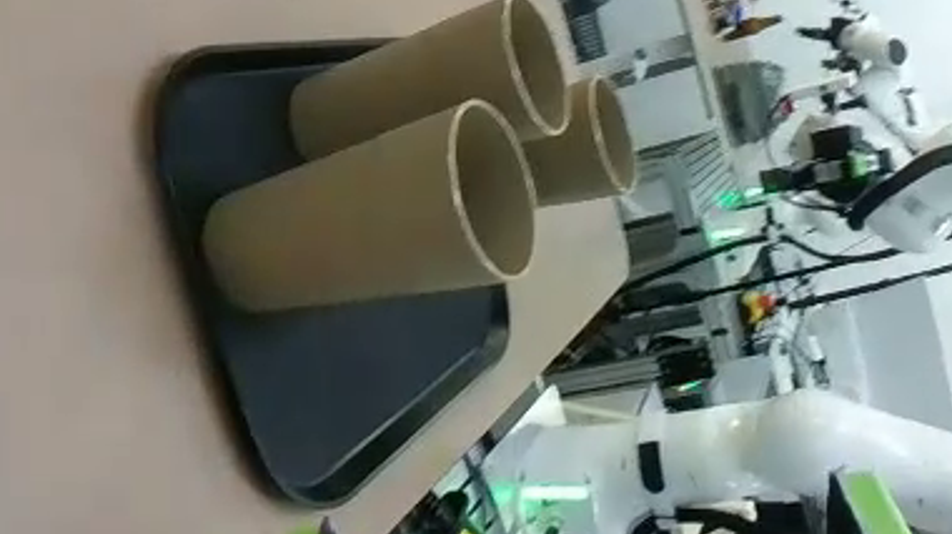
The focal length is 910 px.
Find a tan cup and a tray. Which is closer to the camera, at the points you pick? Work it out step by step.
Tan cup: at (424, 206), depth ≈ 37.7 cm
Tray: at (329, 387), depth ≈ 52.2 cm
Comparison: 37.7 < 52.2
Closer: tan cup
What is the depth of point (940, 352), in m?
3.009
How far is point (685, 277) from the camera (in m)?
2.464
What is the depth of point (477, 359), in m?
0.713
